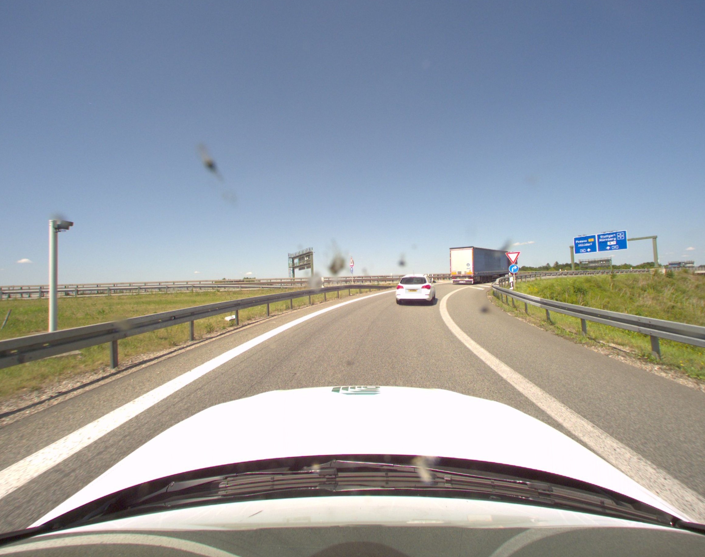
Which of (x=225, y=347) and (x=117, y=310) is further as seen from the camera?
(x=117, y=310)

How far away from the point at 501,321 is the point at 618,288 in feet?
141

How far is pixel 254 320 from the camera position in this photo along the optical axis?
9.54 m

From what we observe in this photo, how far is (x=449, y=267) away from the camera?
32.3m

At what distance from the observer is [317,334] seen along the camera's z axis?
7172mm

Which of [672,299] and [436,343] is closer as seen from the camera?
[436,343]

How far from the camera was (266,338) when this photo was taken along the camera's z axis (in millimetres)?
6747

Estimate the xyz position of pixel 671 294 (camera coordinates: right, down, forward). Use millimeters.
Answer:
(47394, 2326, 44260)

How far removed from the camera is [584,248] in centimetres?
7022

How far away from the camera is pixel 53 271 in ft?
18.7

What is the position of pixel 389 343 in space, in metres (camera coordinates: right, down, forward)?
(0.80, 1.38, 6.45)

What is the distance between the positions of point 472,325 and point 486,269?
1111 inches

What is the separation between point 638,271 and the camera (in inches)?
2212

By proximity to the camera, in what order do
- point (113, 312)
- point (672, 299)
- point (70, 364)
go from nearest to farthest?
point (70, 364) → point (113, 312) → point (672, 299)

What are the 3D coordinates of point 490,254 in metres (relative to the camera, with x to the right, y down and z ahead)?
(16.37, -2.81, 35.28)

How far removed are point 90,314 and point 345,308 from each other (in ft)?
33.4

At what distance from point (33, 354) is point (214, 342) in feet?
9.23

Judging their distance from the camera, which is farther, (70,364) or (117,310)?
(117,310)

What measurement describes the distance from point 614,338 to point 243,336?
8.62 meters

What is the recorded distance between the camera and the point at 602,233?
66999 millimetres

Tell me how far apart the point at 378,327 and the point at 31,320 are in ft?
37.7

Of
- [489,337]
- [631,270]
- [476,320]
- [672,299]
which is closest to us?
[489,337]

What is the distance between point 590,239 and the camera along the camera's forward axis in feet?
227
